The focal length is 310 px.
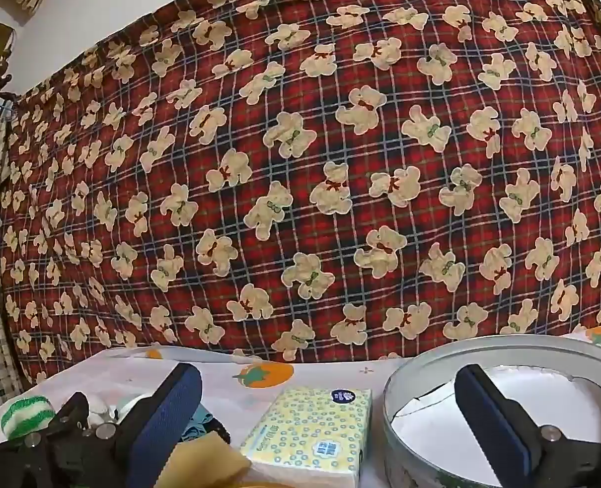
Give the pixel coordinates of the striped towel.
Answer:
(27,413)

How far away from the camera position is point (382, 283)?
0.42m

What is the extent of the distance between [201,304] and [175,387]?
1.367 ft

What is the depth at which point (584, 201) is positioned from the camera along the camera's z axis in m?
0.35

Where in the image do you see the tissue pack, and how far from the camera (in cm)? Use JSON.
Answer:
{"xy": [310, 433], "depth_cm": 19.9}

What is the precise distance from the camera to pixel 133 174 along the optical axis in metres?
0.48

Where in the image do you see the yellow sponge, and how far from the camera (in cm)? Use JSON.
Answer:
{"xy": [200, 470], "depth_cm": 14.6}

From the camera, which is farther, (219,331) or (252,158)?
(219,331)

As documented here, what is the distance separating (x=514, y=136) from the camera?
1.182ft

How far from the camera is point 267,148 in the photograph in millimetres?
432

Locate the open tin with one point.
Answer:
(581,407)

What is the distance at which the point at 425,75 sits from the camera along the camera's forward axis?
38.5cm

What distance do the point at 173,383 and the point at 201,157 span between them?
0.42 meters

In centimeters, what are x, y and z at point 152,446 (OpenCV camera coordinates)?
(-4.4, 5.5, 6.5)

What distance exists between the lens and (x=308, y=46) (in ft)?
1.39

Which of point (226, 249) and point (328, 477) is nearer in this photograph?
point (328, 477)

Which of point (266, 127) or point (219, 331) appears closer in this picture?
point (266, 127)

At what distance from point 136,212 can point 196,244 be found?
144mm

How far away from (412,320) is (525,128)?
36.0cm

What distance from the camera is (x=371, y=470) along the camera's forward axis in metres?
0.20

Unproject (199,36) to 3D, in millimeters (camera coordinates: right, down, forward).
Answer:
(-197, -395, 458)
